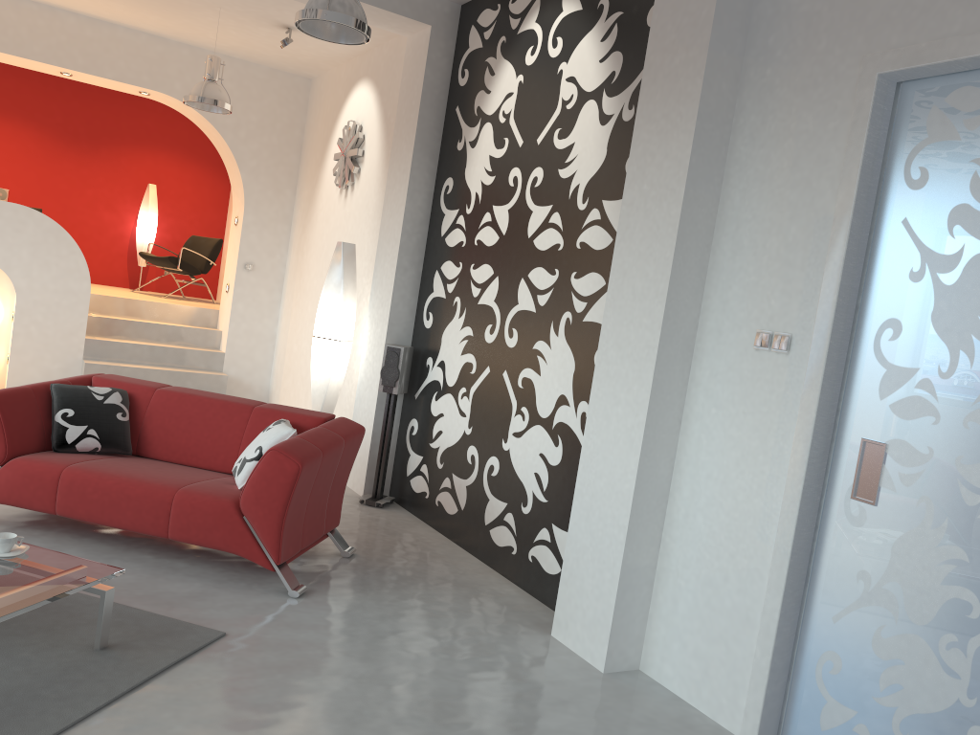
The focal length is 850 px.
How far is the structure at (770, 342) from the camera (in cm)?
325.4
